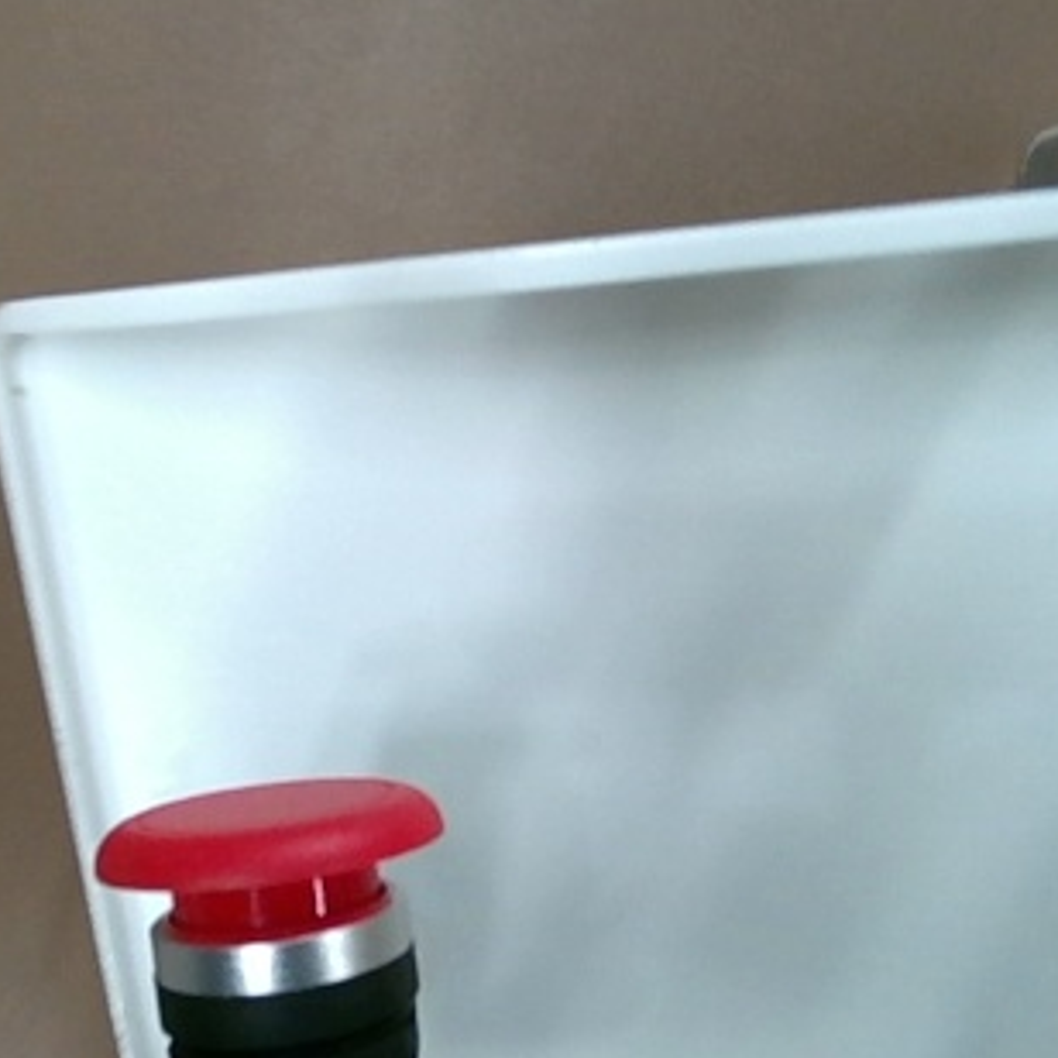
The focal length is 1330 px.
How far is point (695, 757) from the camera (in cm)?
23.9
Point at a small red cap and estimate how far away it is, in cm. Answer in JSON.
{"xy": [266, 860], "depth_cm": 14.3}
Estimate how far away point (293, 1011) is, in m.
0.14
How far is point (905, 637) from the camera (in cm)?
22.4
